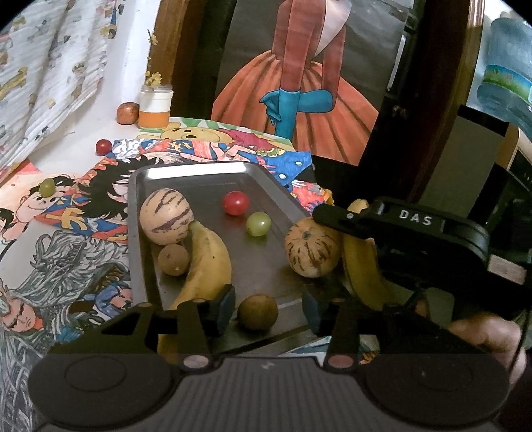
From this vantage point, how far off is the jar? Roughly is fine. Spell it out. Four hundred eighty millimetres.
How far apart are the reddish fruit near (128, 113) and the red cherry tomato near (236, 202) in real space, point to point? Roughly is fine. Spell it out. Four hundred sixty-three millimetres.
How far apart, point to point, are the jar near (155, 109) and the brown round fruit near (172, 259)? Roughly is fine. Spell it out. Four hundred sixty-one millimetres.
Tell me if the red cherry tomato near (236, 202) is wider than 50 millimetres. Nope.
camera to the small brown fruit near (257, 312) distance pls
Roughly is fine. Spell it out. One hundred sixty-four millimetres.
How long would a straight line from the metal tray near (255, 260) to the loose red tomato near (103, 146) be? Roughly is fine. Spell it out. Three hundred forty-eight millimetres.
